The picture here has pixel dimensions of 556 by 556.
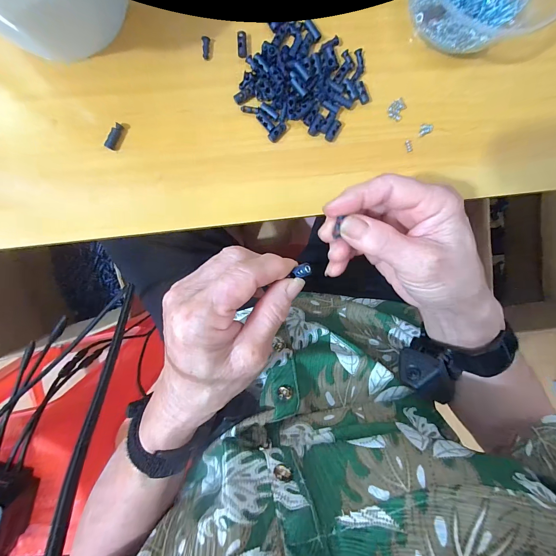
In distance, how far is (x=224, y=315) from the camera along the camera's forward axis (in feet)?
0.507

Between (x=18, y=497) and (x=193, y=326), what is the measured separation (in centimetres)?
32.4

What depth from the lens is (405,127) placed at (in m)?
0.272

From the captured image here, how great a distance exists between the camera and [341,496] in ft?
0.570

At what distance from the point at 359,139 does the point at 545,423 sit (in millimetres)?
287

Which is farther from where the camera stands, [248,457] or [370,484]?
[248,457]

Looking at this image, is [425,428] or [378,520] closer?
[378,520]

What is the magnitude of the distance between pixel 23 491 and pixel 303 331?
331 millimetres

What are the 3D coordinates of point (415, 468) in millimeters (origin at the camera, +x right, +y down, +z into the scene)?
(83, 115, 172)

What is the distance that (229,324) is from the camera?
160 mm

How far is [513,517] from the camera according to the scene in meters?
0.144

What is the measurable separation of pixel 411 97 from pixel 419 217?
0.160 m

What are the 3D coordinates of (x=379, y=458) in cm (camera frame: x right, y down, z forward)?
(6.7, 11.9, 18.7)

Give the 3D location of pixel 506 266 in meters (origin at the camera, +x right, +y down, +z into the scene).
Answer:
(0.602, -0.031, 0.752)

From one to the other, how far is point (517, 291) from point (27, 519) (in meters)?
1.000

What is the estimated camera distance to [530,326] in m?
0.703

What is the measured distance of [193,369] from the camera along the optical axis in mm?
161

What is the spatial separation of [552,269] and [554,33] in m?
0.549

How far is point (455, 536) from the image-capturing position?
0.141 metres

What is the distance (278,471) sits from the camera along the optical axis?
189 millimetres

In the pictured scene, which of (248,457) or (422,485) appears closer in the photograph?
(422,485)

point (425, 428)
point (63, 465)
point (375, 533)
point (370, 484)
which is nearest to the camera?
point (375, 533)

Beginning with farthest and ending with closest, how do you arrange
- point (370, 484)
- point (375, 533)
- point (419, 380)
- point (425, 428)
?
point (425, 428) > point (419, 380) > point (370, 484) > point (375, 533)
